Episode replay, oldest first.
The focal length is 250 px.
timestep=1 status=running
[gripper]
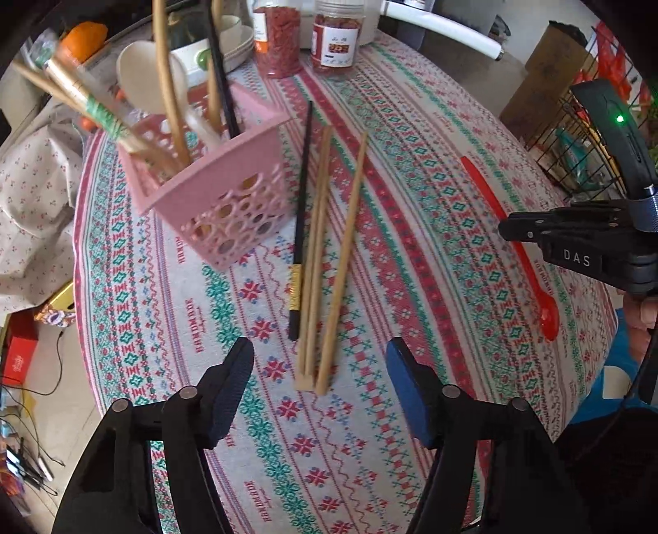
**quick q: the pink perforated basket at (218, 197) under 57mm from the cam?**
no

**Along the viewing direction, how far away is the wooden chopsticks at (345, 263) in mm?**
The depth is 183mm.

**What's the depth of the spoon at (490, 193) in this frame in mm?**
The depth is 217mm.

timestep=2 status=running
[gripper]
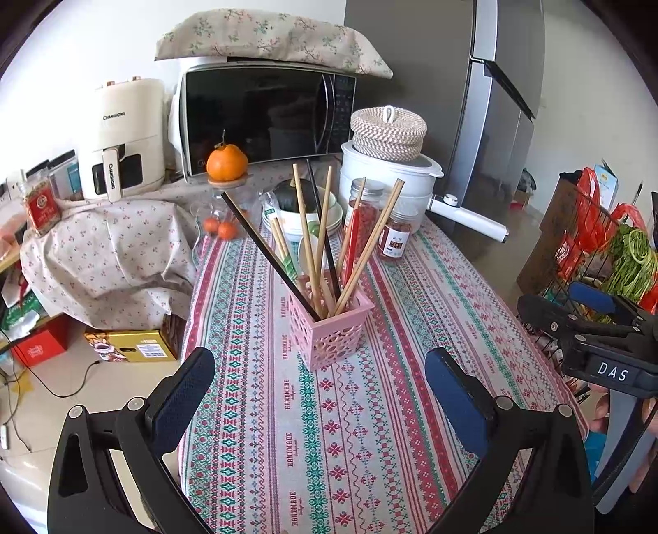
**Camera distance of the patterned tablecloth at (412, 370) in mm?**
The patterned tablecloth at (412, 370) sits about 327mm away.

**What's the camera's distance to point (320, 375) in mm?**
Its depth is about 316mm.

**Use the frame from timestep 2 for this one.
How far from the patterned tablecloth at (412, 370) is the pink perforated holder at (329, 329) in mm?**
That's roughly 154mm.

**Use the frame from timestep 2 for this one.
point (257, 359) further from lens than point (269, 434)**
yes

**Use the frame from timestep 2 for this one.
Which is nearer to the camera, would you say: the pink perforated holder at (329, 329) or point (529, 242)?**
The nearer one is the pink perforated holder at (329, 329).

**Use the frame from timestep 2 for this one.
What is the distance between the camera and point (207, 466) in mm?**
Close to 200mm.

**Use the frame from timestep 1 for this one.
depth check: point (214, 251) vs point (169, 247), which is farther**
The farther one is point (169, 247).

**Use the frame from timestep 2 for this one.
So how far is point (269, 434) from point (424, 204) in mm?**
Best guess: 536mm.

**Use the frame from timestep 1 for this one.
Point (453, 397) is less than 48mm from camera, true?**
no

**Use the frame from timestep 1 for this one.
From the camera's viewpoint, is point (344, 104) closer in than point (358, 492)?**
no

